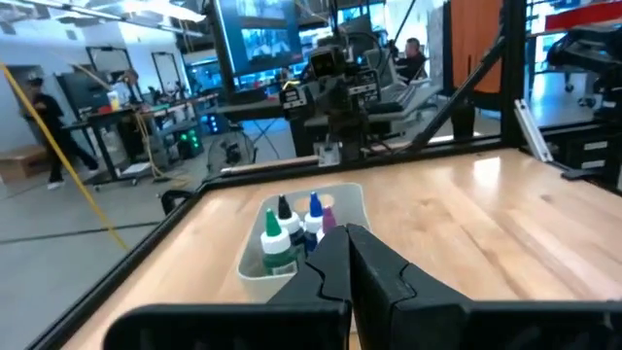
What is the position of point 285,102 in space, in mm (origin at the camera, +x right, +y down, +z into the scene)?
(-52, -140, 583)

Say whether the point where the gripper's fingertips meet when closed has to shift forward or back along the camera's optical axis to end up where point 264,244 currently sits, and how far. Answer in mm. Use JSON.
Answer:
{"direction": "forward", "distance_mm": 197}

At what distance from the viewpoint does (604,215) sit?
0.422m

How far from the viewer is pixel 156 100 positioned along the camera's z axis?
15.013ft

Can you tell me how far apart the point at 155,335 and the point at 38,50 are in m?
6.250

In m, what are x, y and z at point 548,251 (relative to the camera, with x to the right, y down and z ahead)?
(0.283, 0.088, 0.374)

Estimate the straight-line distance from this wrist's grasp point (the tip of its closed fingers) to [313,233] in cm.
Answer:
22.6

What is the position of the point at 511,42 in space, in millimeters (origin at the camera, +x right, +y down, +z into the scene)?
(416, -285, 653)

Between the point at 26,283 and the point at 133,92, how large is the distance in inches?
103.17

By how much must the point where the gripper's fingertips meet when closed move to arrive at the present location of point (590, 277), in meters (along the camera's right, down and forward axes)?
(0.281, 0.085, 0.218)

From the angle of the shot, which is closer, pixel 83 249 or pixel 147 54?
pixel 83 249

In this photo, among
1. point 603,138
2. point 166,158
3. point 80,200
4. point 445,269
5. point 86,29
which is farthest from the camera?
point 86,29

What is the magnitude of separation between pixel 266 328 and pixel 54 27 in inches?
248.01

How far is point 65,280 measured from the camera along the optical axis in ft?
6.869

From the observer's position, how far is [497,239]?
0.413m

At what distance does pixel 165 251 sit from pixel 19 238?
137.81 inches

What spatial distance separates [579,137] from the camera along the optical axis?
2.313ft

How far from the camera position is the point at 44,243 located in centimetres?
272.4

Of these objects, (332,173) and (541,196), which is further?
(332,173)

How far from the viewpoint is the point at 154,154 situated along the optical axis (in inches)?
166.77

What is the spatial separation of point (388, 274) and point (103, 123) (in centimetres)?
433.4

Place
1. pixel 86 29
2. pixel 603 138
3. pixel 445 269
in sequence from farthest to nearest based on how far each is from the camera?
1. pixel 86 29
2. pixel 603 138
3. pixel 445 269

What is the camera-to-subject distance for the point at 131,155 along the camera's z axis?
425.5cm

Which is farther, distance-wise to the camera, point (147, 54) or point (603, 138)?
point (147, 54)

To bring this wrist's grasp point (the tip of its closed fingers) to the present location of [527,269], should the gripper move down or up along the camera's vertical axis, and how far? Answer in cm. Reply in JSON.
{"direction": "down", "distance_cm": 8.4}

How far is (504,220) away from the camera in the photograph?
45.1 centimetres

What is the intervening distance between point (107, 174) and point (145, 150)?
59.1cm
